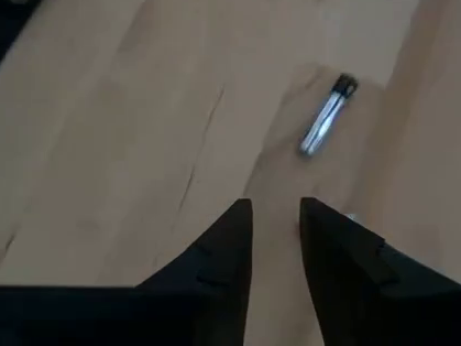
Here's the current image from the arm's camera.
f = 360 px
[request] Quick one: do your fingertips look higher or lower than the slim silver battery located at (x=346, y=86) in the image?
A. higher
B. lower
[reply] B
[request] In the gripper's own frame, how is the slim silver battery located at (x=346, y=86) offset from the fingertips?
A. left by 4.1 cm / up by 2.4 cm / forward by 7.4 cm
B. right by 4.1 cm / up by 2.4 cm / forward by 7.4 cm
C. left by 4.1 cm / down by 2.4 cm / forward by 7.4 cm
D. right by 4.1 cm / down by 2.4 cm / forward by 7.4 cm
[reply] B
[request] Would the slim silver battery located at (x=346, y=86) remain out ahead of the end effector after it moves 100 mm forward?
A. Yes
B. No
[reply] B
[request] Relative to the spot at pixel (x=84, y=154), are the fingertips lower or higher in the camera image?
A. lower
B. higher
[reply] A
